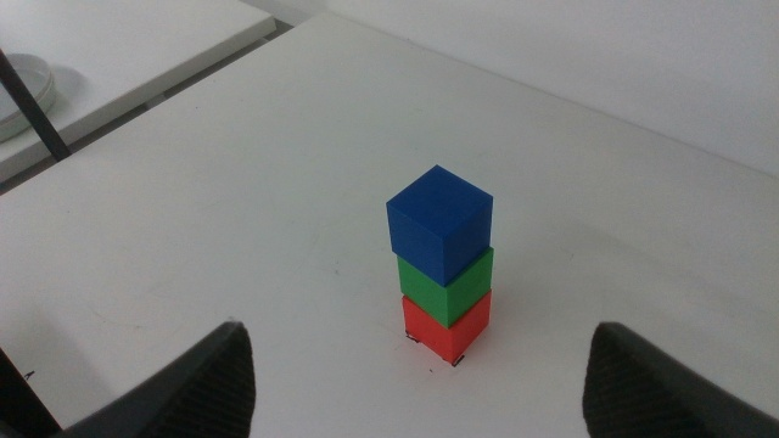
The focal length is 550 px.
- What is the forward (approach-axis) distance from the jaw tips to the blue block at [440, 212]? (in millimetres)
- 222 mm from the fingertips.
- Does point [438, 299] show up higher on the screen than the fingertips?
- Yes.
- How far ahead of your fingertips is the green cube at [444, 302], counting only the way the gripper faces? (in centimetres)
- Estimated 23.7 cm.
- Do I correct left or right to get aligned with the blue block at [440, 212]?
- Right, no doubt.
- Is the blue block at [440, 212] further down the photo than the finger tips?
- No.
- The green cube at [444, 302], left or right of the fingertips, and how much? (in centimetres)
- About 3.0 cm to the right, I think.
